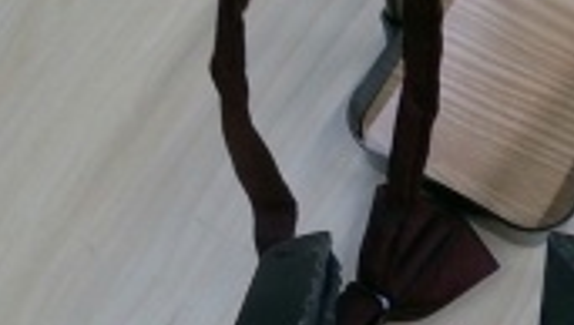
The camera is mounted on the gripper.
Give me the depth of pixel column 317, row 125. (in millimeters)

approximately 330 mm

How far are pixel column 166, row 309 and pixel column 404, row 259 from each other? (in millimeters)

approximately 107 mm

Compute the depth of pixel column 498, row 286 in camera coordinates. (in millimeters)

approximately 287 mm

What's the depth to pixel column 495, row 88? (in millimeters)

approximately 305 mm

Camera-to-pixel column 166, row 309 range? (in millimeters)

approximately 319 mm

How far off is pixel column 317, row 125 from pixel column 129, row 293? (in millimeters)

approximately 111 mm

